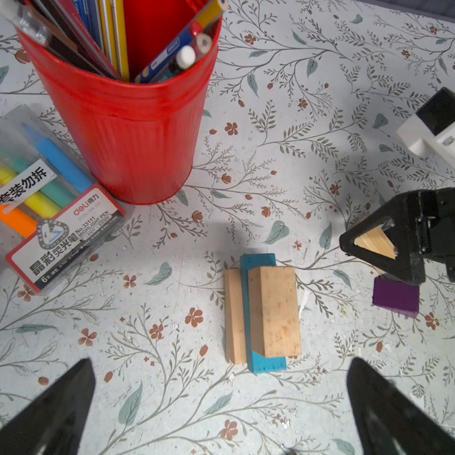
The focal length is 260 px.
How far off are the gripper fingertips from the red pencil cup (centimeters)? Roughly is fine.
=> ~12 centimetres
